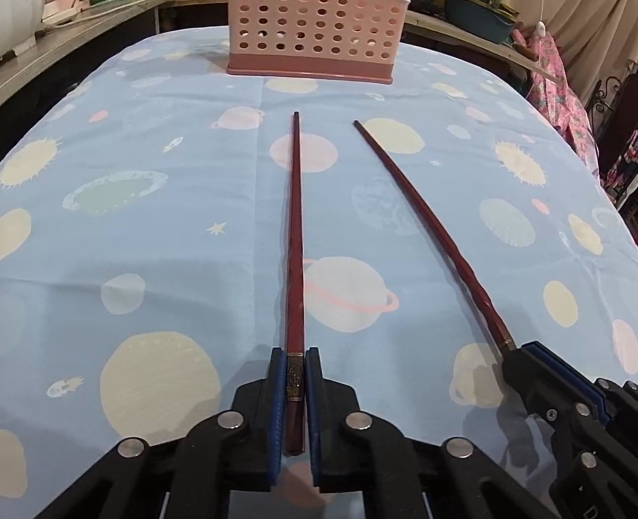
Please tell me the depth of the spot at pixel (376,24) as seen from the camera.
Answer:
roughly 26.9 centimeters
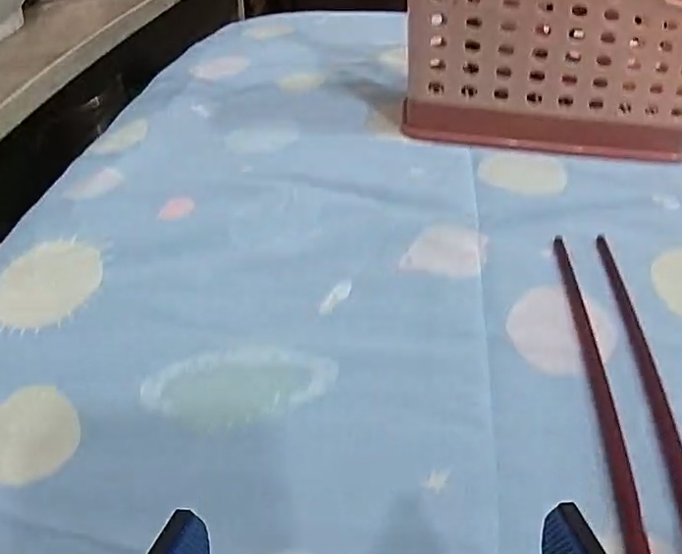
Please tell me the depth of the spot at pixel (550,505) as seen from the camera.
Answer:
roughly 17.7 centimeters
